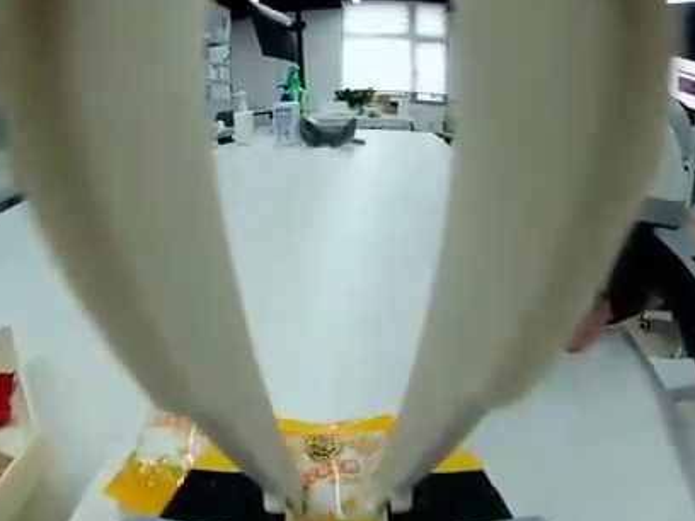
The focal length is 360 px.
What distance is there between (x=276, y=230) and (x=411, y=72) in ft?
15.459

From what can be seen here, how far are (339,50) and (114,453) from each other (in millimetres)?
4955

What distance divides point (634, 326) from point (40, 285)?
1.747 feet

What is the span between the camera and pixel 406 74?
427.5cm

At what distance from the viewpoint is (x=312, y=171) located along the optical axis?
2.192 ft

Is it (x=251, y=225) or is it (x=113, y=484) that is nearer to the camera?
(x=113, y=484)

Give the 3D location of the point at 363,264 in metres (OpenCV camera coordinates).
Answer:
(0.014, 0.003, 0.301)

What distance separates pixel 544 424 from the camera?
0.142 metres

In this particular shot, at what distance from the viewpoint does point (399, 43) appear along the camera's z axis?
13.680 feet

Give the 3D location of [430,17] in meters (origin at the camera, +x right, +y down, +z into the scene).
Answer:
(1.162, -3.366, 4.057)

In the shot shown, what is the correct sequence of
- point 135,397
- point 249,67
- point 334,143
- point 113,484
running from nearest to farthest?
point 113,484
point 135,397
point 334,143
point 249,67

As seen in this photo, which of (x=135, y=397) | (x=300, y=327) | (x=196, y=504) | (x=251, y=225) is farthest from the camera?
(x=251, y=225)

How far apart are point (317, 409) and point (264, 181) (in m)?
0.504

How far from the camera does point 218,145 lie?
116.6 centimetres

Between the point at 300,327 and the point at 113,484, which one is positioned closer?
the point at 113,484

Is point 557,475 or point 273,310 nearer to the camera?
point 557,475

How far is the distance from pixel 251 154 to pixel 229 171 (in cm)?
22.4

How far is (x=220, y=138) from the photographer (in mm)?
1223

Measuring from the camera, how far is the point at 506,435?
0.459ft

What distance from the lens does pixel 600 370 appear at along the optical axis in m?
0.173

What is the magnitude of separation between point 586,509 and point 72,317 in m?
0.341

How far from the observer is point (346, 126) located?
977 mm

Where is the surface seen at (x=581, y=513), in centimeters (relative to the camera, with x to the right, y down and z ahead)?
(9.7, 10.0, 9.5)
